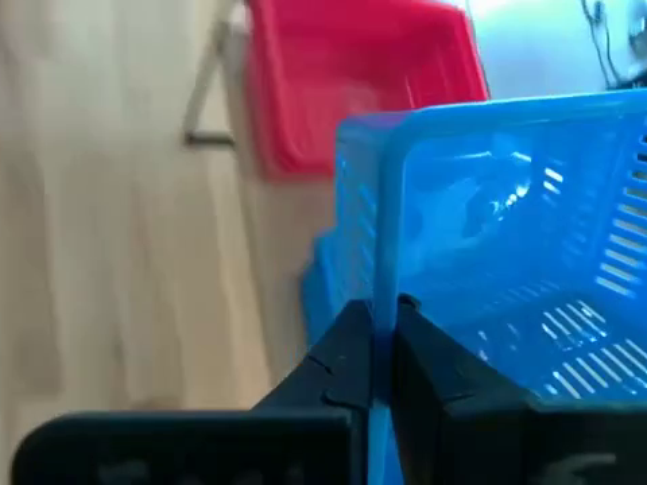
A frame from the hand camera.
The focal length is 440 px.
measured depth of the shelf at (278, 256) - 44 cm
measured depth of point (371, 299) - 9 cm
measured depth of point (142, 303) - 37 cm
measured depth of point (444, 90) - 36 cm
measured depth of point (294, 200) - 46 cm
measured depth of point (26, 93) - 37 cm
